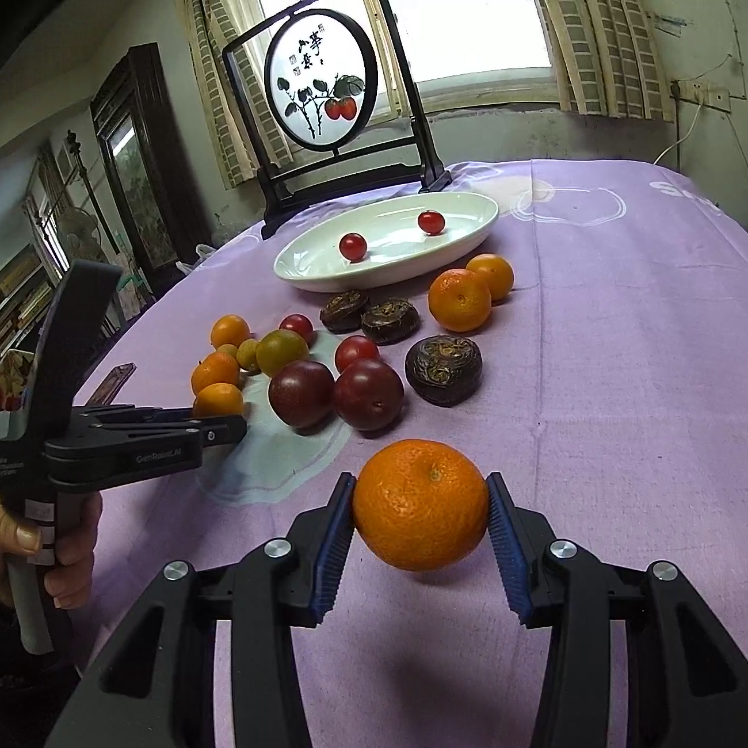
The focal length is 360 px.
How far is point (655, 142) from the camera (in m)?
0.714
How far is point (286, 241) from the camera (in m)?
0.515
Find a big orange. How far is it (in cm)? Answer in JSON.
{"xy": [217, 370], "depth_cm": 23.7}
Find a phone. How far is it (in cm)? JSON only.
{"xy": [118, 382], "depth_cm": 34.4}
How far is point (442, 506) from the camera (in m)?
0.100
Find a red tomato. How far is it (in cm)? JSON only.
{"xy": [357, 346], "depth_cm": 22.2}
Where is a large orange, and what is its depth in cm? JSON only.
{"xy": [421, 494], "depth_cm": 10.2}
